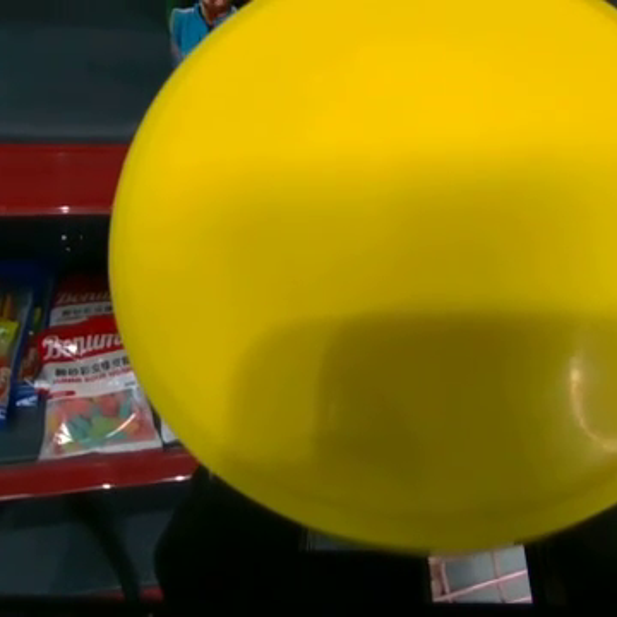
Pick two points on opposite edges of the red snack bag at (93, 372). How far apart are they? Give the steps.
True size: about 16.6 cm
Edges: (88, 319), (101, 452)
Size in the image = sqrt((101 - 88)^2 + (452 - 319)^2) = 134 px
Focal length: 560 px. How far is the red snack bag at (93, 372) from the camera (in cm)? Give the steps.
Depth = focal length * true size / size in the image = 560 * 16.6 / 134 = 69.4 cm
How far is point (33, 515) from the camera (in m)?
0.94
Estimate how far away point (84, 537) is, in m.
0.94
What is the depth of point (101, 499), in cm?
96.9
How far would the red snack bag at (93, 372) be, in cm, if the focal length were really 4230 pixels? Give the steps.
Depth = focal length * true size / size in the image = 4230 * 16.6 / 134 = 524.0 cm
